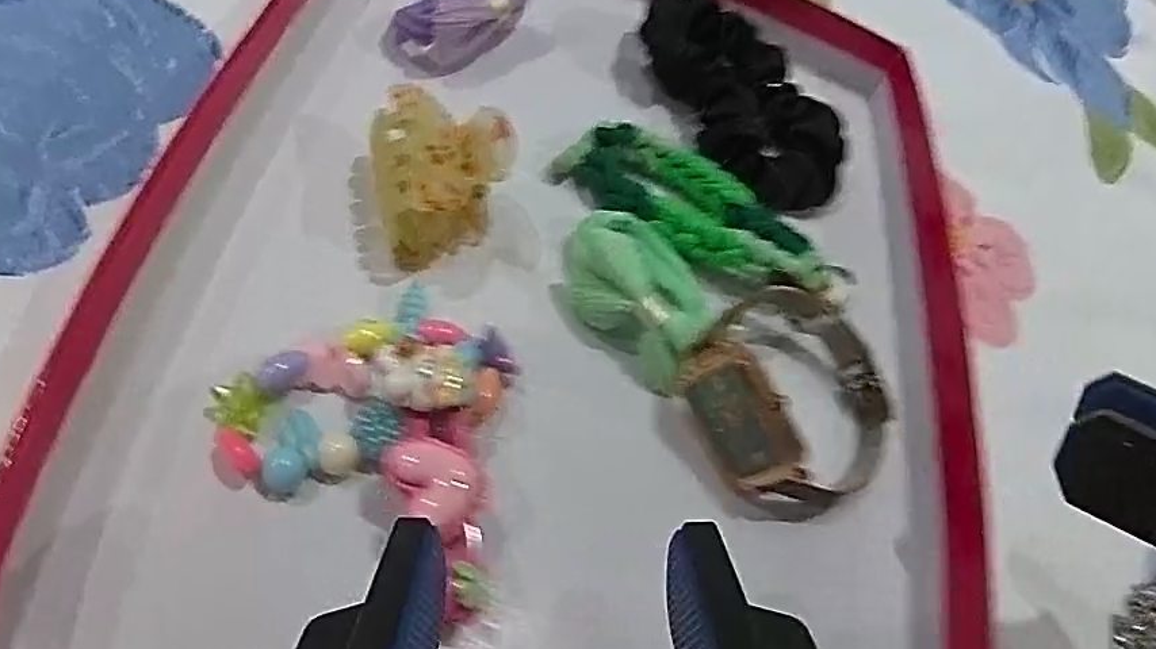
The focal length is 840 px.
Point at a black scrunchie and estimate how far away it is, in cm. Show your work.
Position in the image: (762, 130)
Opposite edges: (645, 17), (835, 184)
Apparent size = sqrt((835 - 645)^2 + (184 - 17)^2) = 253 px
True size: about 8.2 cm
Distance = focal length * true size / apparent size = 840 * 8.2 / 253 = 27.2 cm
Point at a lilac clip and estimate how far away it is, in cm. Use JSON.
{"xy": [454, 27], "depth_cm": 23.4}
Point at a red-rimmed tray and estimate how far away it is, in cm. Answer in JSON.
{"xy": [122, 588], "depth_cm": 14.0}
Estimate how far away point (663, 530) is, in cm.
18.8
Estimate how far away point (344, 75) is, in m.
0.23
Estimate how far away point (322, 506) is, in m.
0.17
